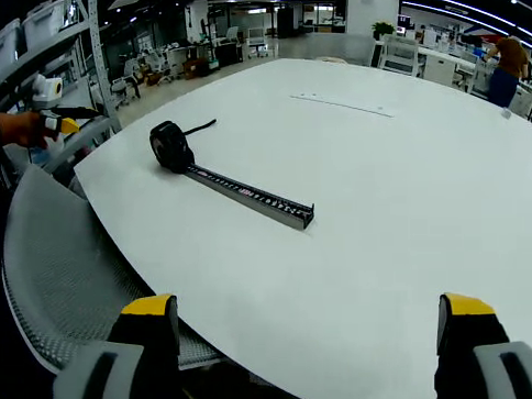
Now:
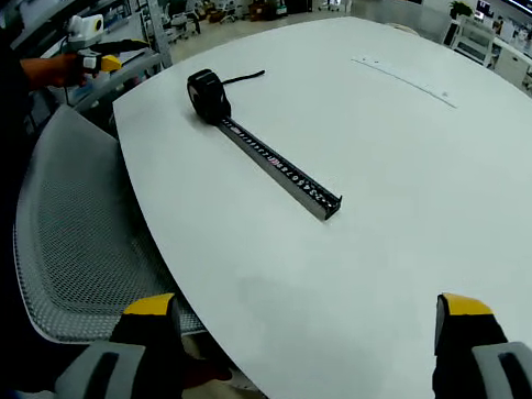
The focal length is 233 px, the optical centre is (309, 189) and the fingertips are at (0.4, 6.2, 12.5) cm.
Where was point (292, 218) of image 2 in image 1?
[270, 234]
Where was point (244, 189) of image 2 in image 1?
[223, 220]
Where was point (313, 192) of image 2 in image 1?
[287, 208]
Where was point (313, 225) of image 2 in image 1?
[292, 236]
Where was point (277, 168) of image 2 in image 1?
[250, 197]
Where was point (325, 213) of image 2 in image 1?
[302, 223]
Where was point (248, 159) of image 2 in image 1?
[220, 196]
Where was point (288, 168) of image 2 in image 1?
[259, 195]
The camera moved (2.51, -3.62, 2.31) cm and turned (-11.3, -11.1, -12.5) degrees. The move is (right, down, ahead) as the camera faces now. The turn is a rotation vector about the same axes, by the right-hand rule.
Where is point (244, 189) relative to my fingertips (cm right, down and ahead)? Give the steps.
In image 1: (223, 220)
Lens distortion: too large to triangulate
Estimated depth ~ 28.2 cm
Right of the camera ~ -8.0 cm
Down from the camera ~ 0.1 cm
Offset = (right, down, depth) - fingertips = (-8.0, 0.1, 28.2) - (0.4, 6.2, 12.5) = (-8.4, -6.1, 15.7) cm
Between the fingers? no
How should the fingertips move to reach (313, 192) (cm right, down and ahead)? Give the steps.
In image 1: (287, 208)
Lens distortion: small
Without the rotation = (287, 208) rotated by (11.3, 11.1, 12.5) degrees = (334, 162)
Disparity in y = 162 - 192 = -30 px
Pixels from centre = 162 - 189 = -27 px
Depth = (focal length * move down - pixels from centre * move ahead) / disparity = (233 * (-3.62) - (-27) * 2.31) / (-30) = (-843.46 - (-62.37)) / (-30) = -781.09 / (-30) = 26.0 cm
Right of the camera = (x - centre x) * depth / focal length = (313 - 309) * 26.0 / 233 = 0.4 cm
Down from the camera = (y - centre y) * depth / focal length = (192 - 189) * 26.0 / 233 = 0.3 cm
Offset = (right, down, depth) - fingertips = (0.4, 0.3, 26.0) - (0.4, 6.2, 12.5) = (0.0, -5.9, 13.5) cm
Between the fingers? no
